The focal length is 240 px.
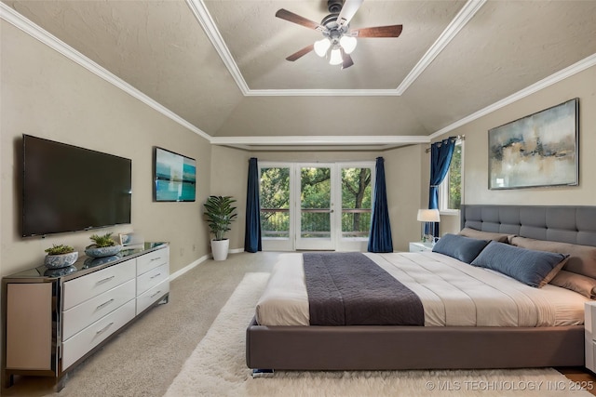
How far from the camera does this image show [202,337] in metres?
2.19

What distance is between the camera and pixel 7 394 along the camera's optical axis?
5.13 ft

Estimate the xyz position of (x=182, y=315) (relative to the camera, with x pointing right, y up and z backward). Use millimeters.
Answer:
(-1238, -1253, -2586)

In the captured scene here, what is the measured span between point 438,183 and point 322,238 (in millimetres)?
2644

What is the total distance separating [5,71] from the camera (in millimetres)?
1630

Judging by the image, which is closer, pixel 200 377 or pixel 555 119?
pixel 200 377

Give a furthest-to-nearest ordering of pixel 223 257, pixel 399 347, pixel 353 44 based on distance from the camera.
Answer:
pixel 223 257
pixel 353 44
pixel 399 347

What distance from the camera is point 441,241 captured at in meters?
3.19

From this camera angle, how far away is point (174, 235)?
377 cm

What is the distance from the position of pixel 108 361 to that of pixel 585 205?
4.21m

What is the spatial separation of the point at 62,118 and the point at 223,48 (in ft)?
5.62

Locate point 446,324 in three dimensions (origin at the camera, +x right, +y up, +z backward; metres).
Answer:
(1.05, -0.90, -1.72)

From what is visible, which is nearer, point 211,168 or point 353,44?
point 353,44

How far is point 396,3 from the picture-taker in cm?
219

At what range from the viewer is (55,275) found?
1576 millimetres

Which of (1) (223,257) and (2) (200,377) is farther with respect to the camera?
(1) (223,257)

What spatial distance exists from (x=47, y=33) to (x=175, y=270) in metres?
3.08

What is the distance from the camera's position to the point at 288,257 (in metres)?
2.99

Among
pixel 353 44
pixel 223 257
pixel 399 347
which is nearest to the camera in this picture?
pixel 399 347

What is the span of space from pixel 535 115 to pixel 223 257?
5.06m

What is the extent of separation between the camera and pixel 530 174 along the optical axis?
2.65m

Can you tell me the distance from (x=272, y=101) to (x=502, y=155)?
132 inches

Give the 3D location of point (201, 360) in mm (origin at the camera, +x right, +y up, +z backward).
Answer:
(-747, -1256, -1877)
